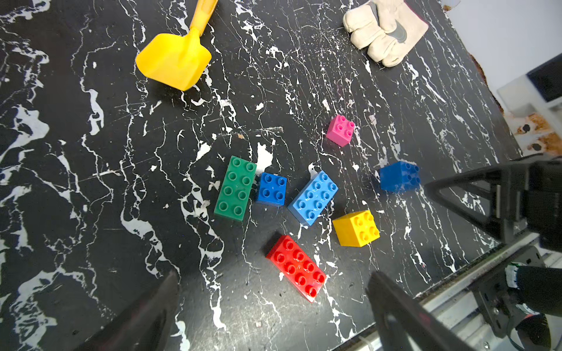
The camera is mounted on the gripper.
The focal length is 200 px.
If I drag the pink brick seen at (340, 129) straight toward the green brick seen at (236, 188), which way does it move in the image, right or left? left
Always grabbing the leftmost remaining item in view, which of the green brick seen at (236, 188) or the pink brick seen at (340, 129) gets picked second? the pink brick
